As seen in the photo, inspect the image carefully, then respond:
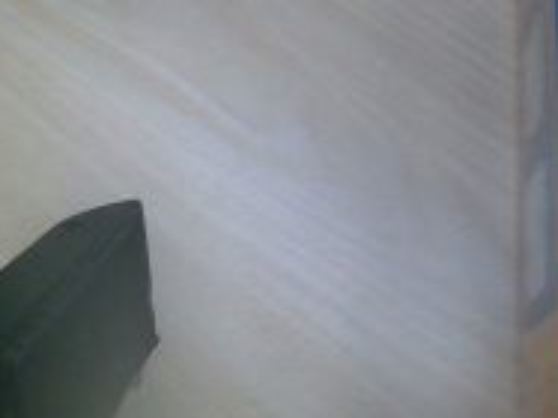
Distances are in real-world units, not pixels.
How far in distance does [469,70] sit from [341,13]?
52 millimetres

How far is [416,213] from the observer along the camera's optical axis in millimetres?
205

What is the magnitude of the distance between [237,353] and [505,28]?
14.7cm

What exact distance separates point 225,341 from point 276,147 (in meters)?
0.07

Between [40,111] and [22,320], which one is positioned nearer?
[22,320]

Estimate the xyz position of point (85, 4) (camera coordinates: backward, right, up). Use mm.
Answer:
(-251, -71, 77)

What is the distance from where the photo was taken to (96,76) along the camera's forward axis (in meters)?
0.24

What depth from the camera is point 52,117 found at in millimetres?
234

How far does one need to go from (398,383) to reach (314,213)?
0.06 meters

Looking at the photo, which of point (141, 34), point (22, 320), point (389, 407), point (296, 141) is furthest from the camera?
point (141, 34)

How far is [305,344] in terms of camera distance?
0.641 ft

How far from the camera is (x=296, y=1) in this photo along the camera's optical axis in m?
0.24

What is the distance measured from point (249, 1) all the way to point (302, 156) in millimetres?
68

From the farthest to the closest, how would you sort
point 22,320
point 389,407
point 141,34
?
point 141,34, point 389,407, point 22,320

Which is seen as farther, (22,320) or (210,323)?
(210,323)

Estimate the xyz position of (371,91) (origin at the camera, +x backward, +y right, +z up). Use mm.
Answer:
(-223, 33, 41)

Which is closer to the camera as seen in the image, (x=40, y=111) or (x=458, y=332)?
(x=458, y=332)

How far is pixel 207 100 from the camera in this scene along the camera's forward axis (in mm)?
230

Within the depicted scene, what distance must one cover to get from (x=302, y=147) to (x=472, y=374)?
0.298 feet

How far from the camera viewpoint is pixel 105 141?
0.23m

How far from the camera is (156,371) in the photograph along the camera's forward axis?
198 mm

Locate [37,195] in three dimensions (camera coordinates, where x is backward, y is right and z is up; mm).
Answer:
(-224, -78, 5)

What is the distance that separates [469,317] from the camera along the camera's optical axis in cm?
19.2
